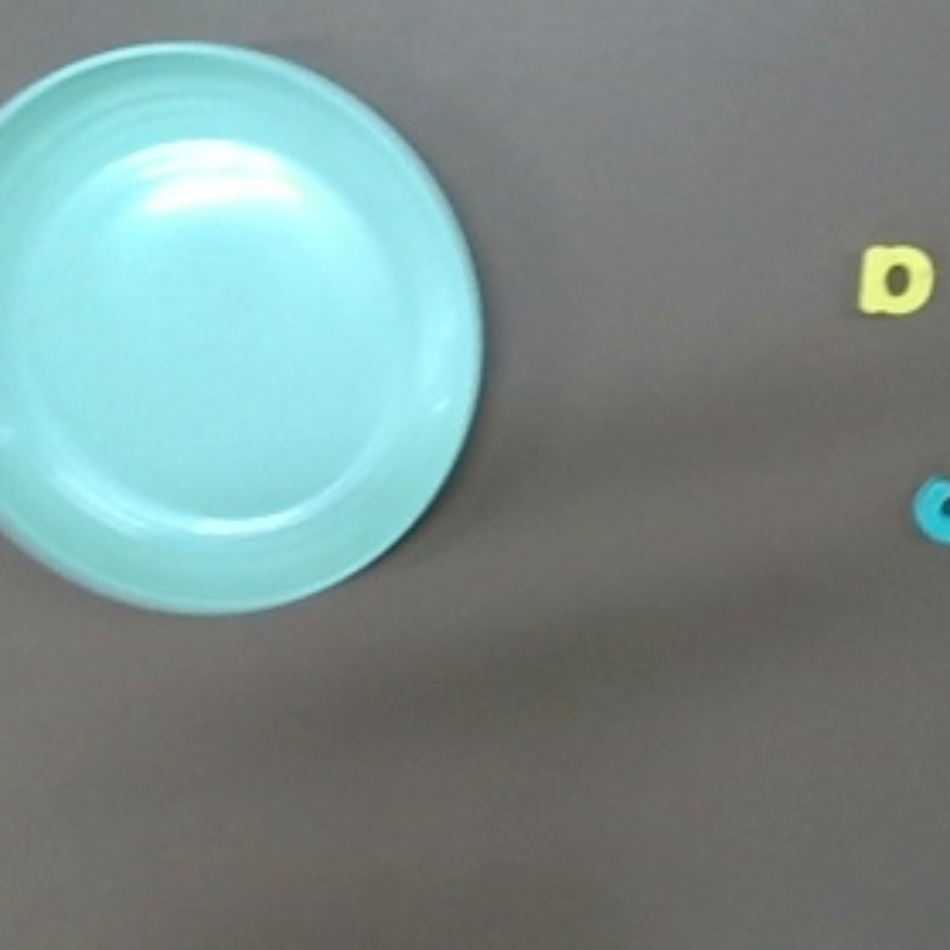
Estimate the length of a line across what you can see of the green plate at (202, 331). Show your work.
Actual span ≈ 20.0 cm
Opposite edges: (195, 45), (195, 611)
Apparent span = 611 - 45 = 566 px
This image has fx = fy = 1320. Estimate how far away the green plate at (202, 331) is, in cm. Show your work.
Distance from the camera = focal length × actual span / apparent span = 1320 × 20.0 / 566 = 46.6 cm
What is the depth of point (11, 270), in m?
0.470
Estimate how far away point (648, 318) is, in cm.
48.7
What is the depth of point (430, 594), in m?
0.514
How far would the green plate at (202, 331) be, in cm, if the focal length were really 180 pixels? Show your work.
Distance from the camera = focal length × actual span / apparent span = 180 × 20.0 / 566 = 6.4 cm
